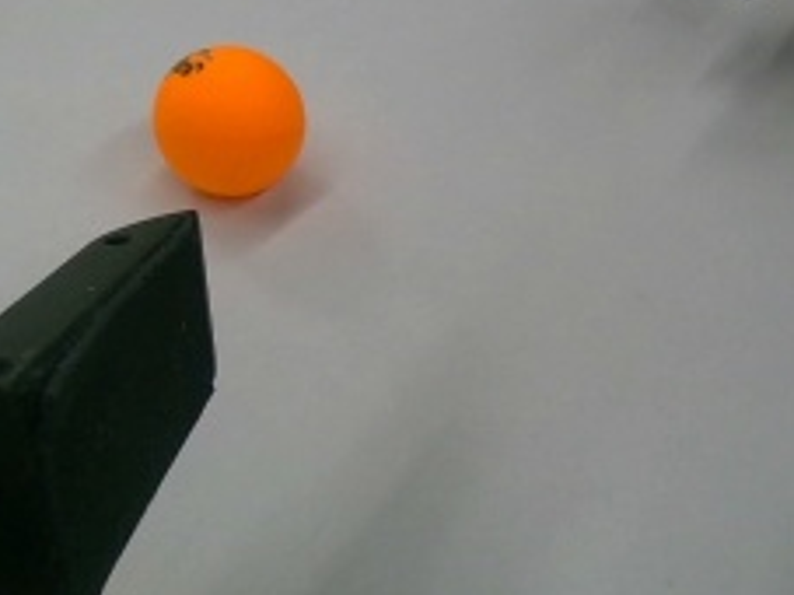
Q1. For my lab report, what is the width of the small round orange plastic ball seen at (229, 106)?
A) 3.7 cm
B) 7.7 cm
A1. A) 3.7 cm

Q2. Estimate depth: the small round orange plastic ball seen at (229, 106).
A) 12.2 cm
B) 19.1 cm
A2. B) 19.1 cm

